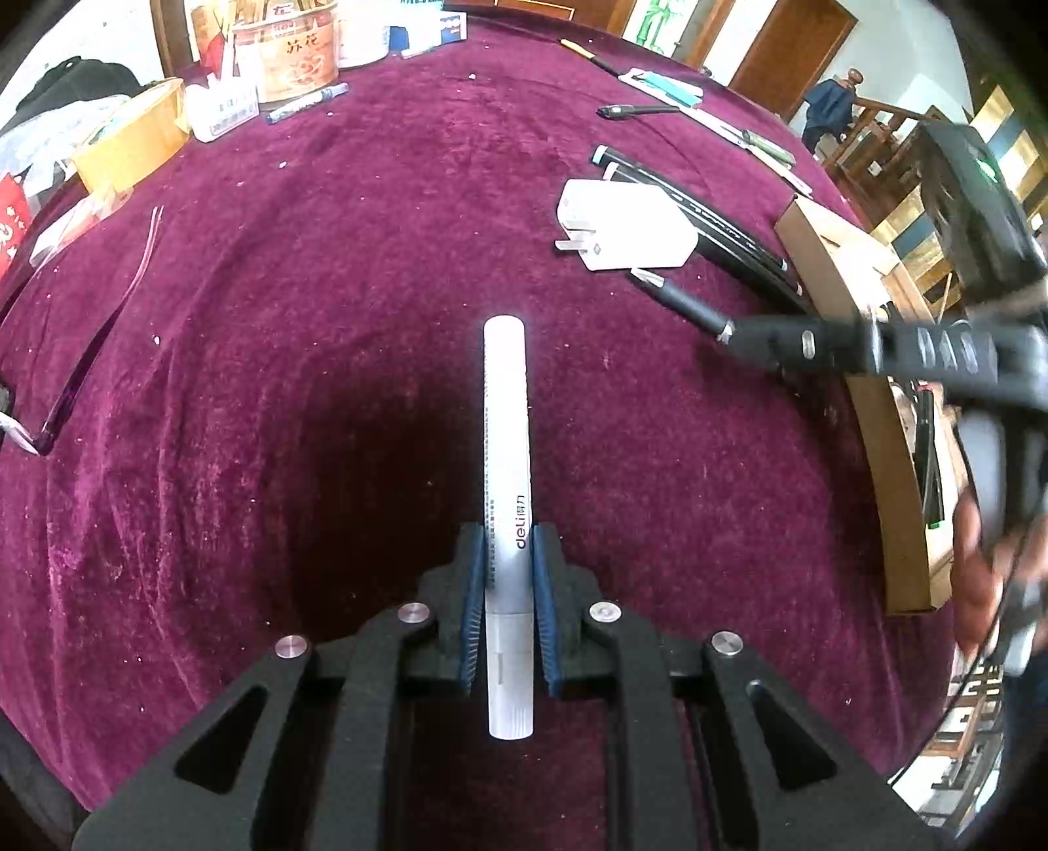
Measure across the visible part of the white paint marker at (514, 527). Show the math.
Physical size ≈ 1.4 cm
Opposite edges: (485, 527), (531, 527)
Size in pixels = 531 − 485 = 46 px
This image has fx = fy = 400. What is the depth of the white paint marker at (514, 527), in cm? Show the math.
Distance from the camera = focal length × physical size / size in pixels = 400 × 1.4 / 46 = 12.2 cm
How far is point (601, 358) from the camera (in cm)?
16.1
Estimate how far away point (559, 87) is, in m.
0.263
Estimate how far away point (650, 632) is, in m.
0.071
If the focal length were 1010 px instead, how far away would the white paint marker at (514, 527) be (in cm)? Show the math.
Distance from the camera = focal length × physical size / size in pixels = 1010 × 1.4 / 46 = 30.7 cm
